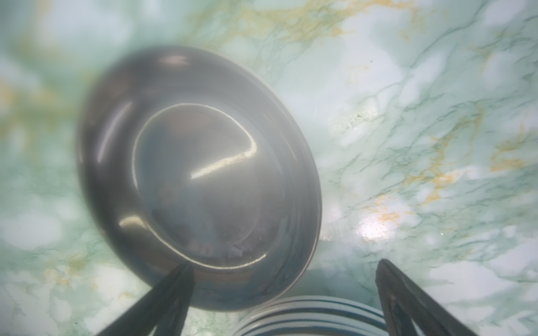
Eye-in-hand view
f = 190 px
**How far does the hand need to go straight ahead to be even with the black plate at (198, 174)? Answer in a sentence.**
The forward distance from the fingertips along the tool axis to the black plate at (198, 174) is 3.9 cm.

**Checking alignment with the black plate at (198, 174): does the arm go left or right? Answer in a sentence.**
The lateral correction needed for the black plate at (198, 174) is to the left.

